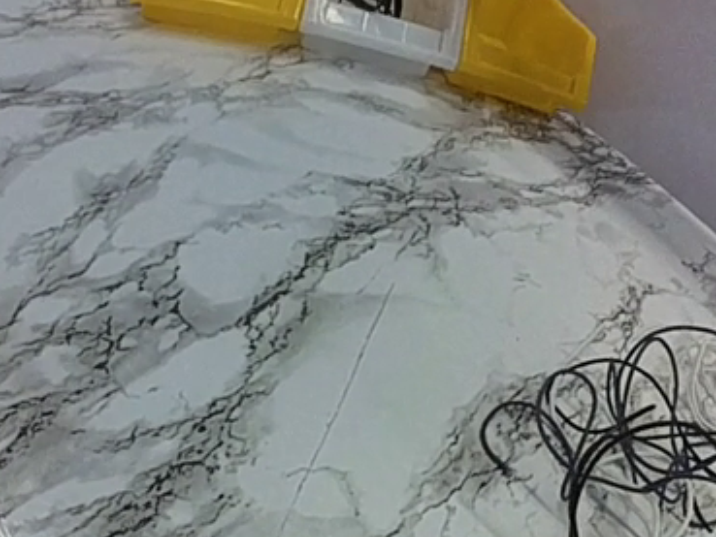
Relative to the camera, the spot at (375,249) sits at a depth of thirty-three centimetres.
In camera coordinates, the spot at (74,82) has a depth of thirty-five centimetres.
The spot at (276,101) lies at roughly forty centimetres from the camera.
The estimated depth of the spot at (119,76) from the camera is thirty-seven centimetres.
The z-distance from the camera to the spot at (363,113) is forty-three centimetres.
